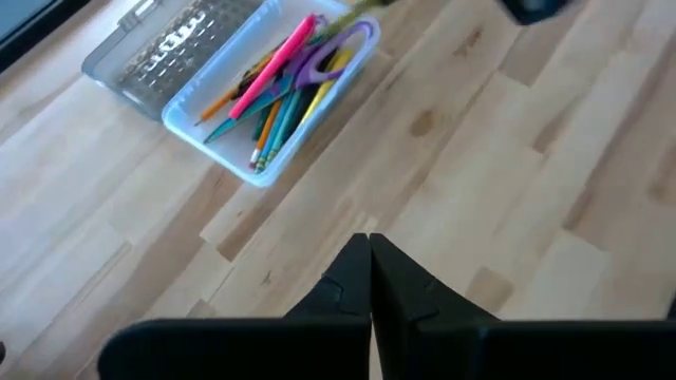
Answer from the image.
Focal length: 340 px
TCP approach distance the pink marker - 28.9 cm
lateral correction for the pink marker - Left
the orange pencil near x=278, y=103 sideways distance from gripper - 7.7 cm left
